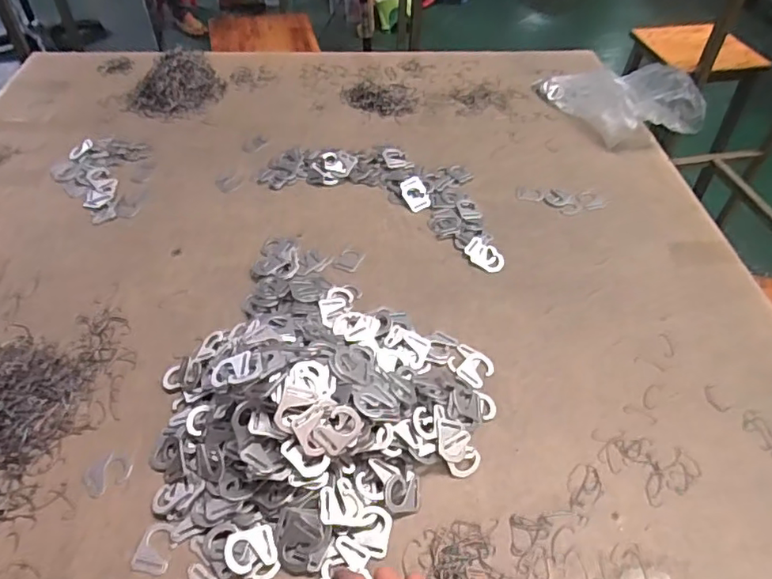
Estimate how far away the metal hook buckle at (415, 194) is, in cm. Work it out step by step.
Endpoints: (406, 178), (425, 209)
Physical span: about 5.7 cm
Span in the image = sqrt((425 - 406)^2 + (209 - 178)^2) = 36 px
Focal length: about 550 px
Depth = focal length * physical span / span in the image = 550 * 5.7 / 36 = 87.1 cm
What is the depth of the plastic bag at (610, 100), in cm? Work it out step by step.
Endpoints: (547, 103), (693, 79)
Physical span: about 27.0 cm
Span in the image = sqrt((693 - 547)^2 + (103 - 79)^2) = 148 px
Depth = focal length * physical span / span in the image = 550 * 27.0 / 148 = 100.3 cm
